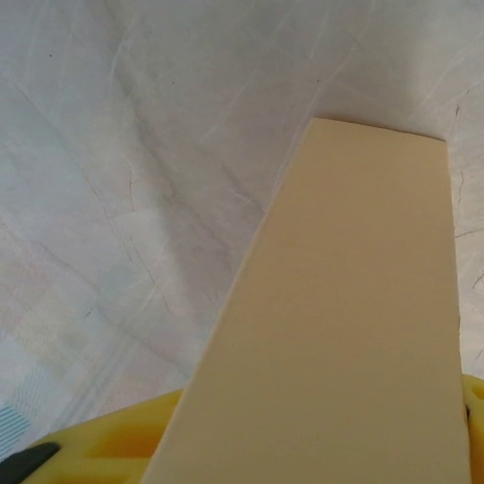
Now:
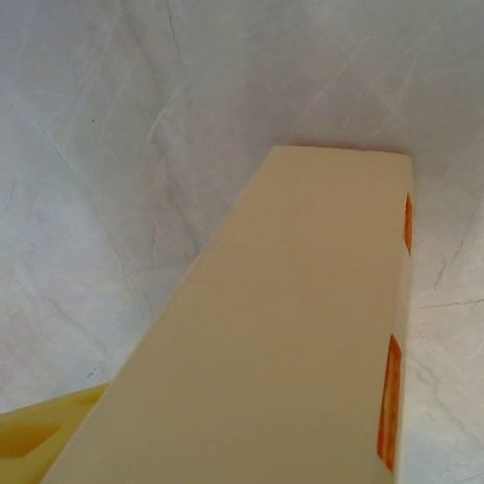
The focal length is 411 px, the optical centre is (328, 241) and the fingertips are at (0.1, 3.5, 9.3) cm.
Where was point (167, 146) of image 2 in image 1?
[131, 82]
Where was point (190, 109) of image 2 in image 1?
[150, 41]
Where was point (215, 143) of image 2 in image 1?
[180, 79]
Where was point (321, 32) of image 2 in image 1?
out of view
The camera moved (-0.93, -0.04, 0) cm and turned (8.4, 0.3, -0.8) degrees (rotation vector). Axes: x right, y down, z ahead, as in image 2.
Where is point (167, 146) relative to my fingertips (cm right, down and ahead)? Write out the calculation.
In image 1: (131, 82)
Lens distortion: small
With the camera's turn undone = (131, 82) rotated by (-8.4, -0.3, 0.8) degrees = (139, 145)
Parallax in x = 139 - 167 = -28 px
Pixels from centre = 139 - 328 = -189 px
Depth = (focal length × move right - pixels from centre × move ahead) / parallax = (411 × (-0.93) - (-189) × 0) / (-28) = (-382.23 - 0) / (-28) = -382.23 / (-28) = 13.7 cm
Right of the camera = (x - centre x) × depth / focal length = (167 - 328) × 13.7 / 411 = -5.4 cm
Down from the camera = (y - centre y) × depth / focal length = (146 - 241) × 13.7 / 411 = -3.2 cm
From the fingertips = (right, down, depth) - fingertips = (-5.4, -3.2, 13.7) - (0.1, 3.5, 9.3) = (-5.5, -6.7, 4.4) cm
Between the fingers? no
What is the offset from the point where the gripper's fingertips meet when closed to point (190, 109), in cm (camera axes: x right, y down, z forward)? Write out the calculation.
In image 1: (150, 41)
Lens distortion: small
With the camera's turn undone = (150, 41) rotated by (-8.4, -0.3, 0.8) degrees = (160, 108)
Parallax in x = 160 - 190 = -30 px
Pixels from centre = 160 - 328 = -168 px
Depth = (focal length × move right - pixels from centre × move ahead) / parallax = (411 × (-0.93) - (-168) × 0) / (-30) = (-382.23 - 0) / (-30) = -382.23 / (-30) = 12.7 cm
Right of the camera = (x - centre x) × depth / focal length = (190 - 328) × 12.7 / 411 = -4.3 cm
Down from the camera = (y - centre y) × depth / focal length = (109 - 241) × 12.7 / 411 = -4.1 cm
From the fingertips = (right, down, depth) - fingertips = (-4.3, -4.1, 12.7) - (0.1, 3.5, 9.3) = (-4.4, -7.6, 3.4) cm
Between the fingers? no
